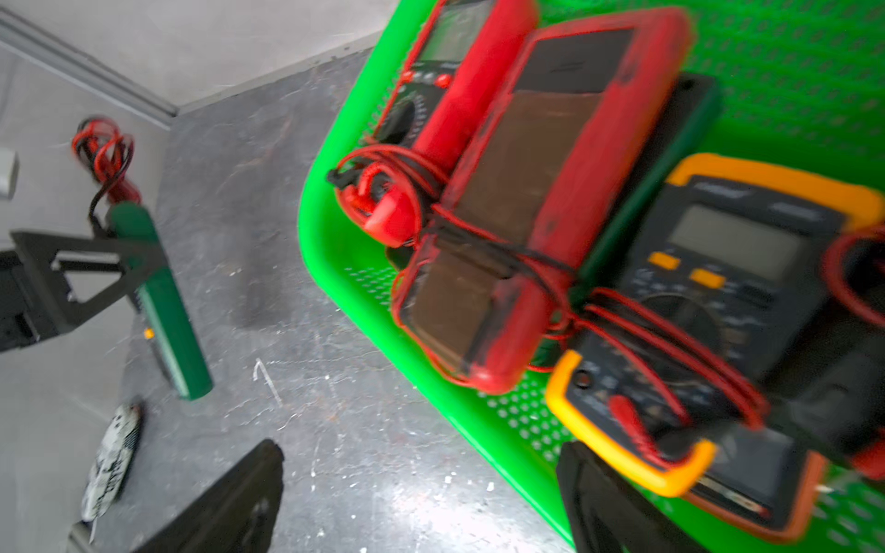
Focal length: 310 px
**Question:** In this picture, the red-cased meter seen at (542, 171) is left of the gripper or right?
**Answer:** right

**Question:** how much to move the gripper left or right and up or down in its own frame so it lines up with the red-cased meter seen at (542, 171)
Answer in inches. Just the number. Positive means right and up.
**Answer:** 2.2, 2.5

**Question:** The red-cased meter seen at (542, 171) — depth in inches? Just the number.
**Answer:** 5.9

